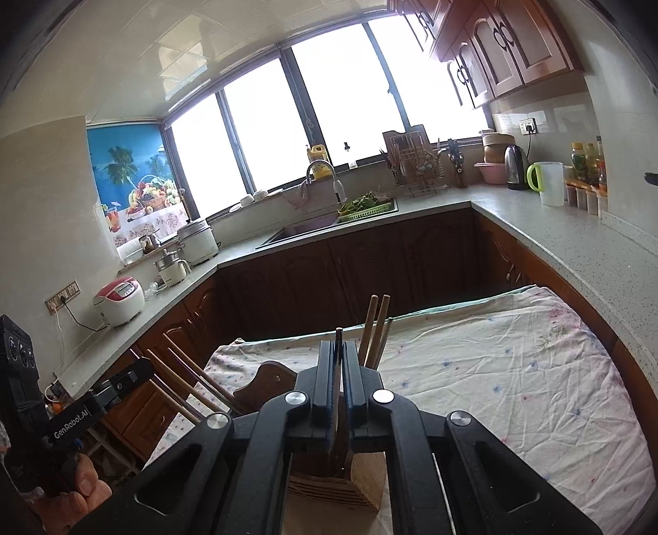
Quick one: how much further out is point (167, 144) than point (374, 437)?
1: 1.084 m 2: 1.712 m
2
Is the distance from the camera to point (404, 360) greater than the distance to point (376, 279)?
1: Yes 2: No
2
If I'm looking through this camera, how far away is point (494, 319)?
1: 0.393 m 2: 0.191 m
1
What's the camera depth reading for point (279, 199)?
1: 1.737 m 2: 0.841 m
1
So how far is point (494, 319) from point (376, 279)?
1: 0.219 m 2: 1.777 m 3: 0.884 m 4: 0.440 m
3
From the camera, how far is point (439, 280)?
1: 1.191 m 2: 1.910 m
1
What's the 3D distance point (279, 199) to point (374, 437)?
1: 0.922 m 2: 1.840 m 3: 0.462 m
2
